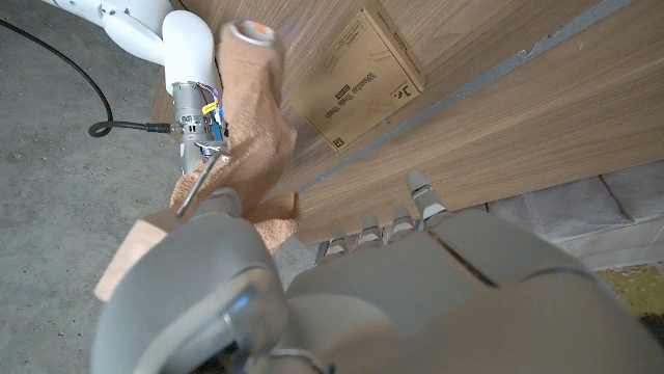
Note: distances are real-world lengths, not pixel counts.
Q: Say how far the spot at <577, 37> is from the spot at <304, 254>.
A: 94.0 centimeters
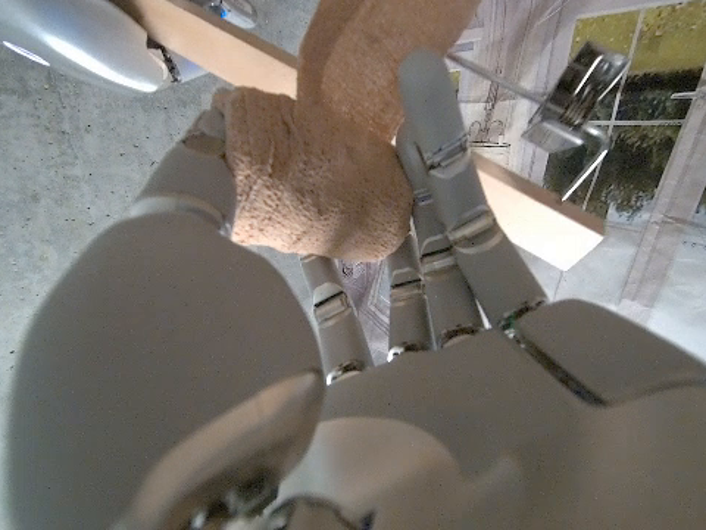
Q: Say how far the spot at <669, 324> is from the spot at <133, 171>.
A: 94.1 centimeters
